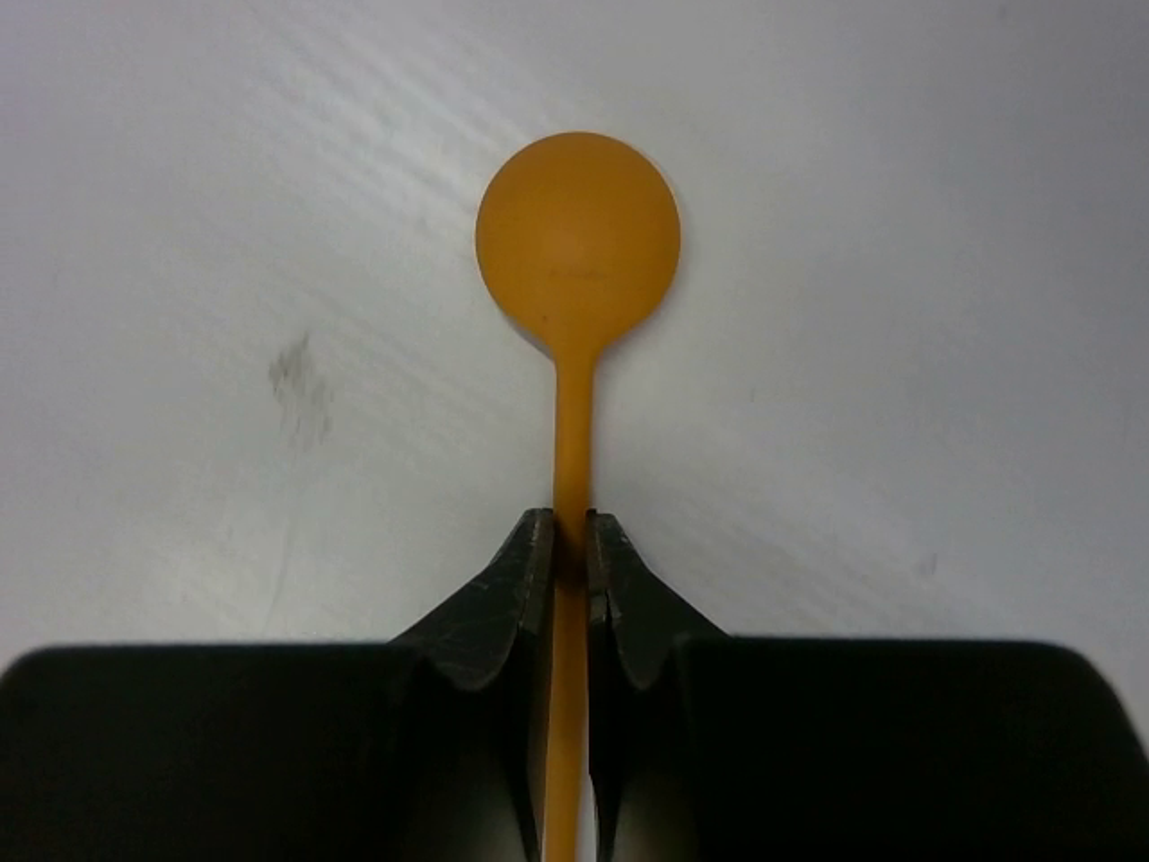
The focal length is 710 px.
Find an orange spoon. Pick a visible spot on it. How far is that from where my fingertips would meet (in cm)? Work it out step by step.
Where the fingertips would meet: at (568, 527), depth ≈ 14.9 cm
Orange spoon: at (577, 232), depth ≈ 13.6 cm
Forward = object depth - fingertip depth = 13.6 - 14.9 = -1.3 cm
Right of the fingertips ≈ 0.2 cm
Down from the fingertips ≈ -5.8 cm
Total distance = sqrt(forward^2 + right^2 + down^2) = sqrt((-1.3)^2 + 0.2^2 + (-5.8)^2) = 5.9 cm
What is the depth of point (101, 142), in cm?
14.7
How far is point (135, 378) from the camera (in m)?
0.150
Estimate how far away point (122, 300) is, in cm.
14.9
